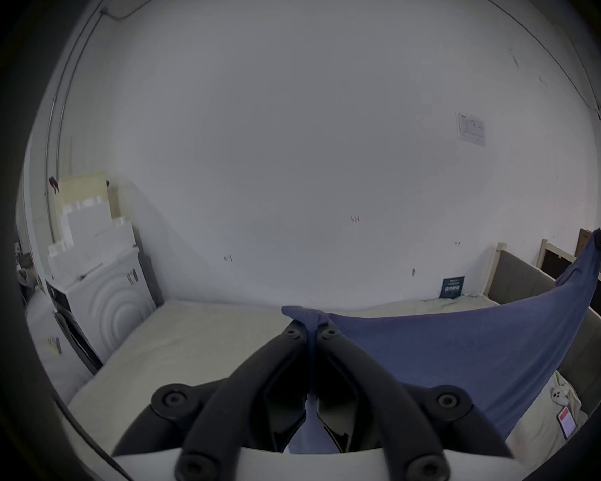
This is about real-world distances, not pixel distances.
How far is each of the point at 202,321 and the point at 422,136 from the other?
1.406 meters

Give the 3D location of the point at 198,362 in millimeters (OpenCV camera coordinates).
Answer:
(-414, 489, 616)

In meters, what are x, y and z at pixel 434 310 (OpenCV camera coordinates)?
(0.707, 0.381, 0.831)

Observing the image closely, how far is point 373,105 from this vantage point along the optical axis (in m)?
0.687

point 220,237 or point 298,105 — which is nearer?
point 298,105

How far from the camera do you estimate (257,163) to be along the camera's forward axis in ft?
2.700

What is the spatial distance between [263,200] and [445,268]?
1058mm

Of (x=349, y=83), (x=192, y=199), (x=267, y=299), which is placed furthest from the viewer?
(x=267, y=299)

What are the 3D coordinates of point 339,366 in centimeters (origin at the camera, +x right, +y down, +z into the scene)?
(1.5, 5.2, 6.8)

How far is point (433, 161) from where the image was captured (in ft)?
2.412

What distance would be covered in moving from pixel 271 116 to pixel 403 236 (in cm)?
84.8

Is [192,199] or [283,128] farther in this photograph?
[192,199]

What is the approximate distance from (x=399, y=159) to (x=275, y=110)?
604 millimetres

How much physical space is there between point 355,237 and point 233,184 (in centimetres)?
63.1

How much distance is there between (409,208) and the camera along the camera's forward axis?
2.693 ft

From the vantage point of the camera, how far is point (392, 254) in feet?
2.952

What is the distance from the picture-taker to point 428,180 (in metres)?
0.767

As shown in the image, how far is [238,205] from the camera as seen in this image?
0.893 m

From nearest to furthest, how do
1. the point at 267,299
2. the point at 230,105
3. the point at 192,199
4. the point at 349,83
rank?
1. the point at 349,83
2. the point at 230,105
3. the point at 192,199
4. the point at 267,299

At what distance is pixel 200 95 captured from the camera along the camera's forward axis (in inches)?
28.39

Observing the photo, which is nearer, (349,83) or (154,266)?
(349,83)

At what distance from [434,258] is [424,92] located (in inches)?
34.41

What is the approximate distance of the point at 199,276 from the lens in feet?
3.449
